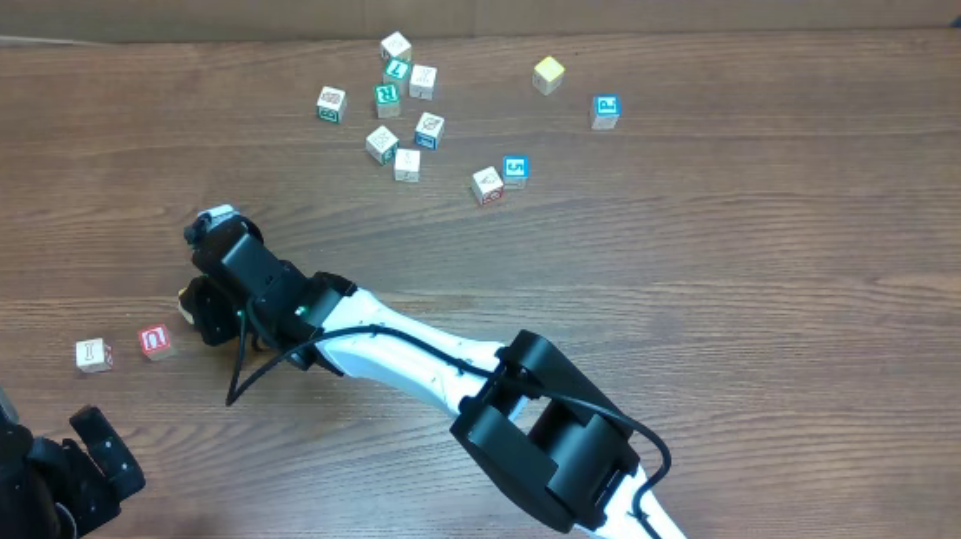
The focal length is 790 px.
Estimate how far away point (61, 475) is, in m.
0.516
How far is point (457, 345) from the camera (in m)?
0.578
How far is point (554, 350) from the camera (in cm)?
53.9
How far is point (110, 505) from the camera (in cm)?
53.5
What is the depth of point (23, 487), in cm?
40.7
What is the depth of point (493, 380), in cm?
54.4
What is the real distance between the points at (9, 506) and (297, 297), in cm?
35.9
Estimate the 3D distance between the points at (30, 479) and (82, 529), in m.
0.136
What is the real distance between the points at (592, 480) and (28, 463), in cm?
35.7
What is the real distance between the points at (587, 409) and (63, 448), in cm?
35.0
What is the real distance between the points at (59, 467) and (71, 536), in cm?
5.2
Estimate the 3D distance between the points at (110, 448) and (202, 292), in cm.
27.9
